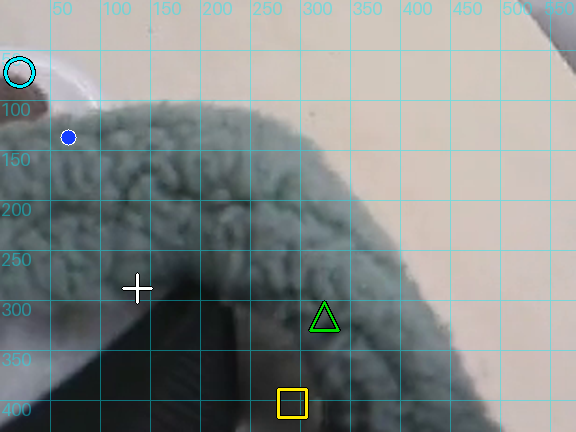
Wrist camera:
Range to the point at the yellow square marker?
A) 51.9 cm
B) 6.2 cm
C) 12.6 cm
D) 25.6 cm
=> C
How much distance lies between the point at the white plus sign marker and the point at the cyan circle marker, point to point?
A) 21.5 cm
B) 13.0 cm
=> A
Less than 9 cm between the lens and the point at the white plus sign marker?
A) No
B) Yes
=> A
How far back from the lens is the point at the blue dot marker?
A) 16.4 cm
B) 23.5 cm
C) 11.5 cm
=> C
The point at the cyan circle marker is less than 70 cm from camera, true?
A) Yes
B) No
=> A
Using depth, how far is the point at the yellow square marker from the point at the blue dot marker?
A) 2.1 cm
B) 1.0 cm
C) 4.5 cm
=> C
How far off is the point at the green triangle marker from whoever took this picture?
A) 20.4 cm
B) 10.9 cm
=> B
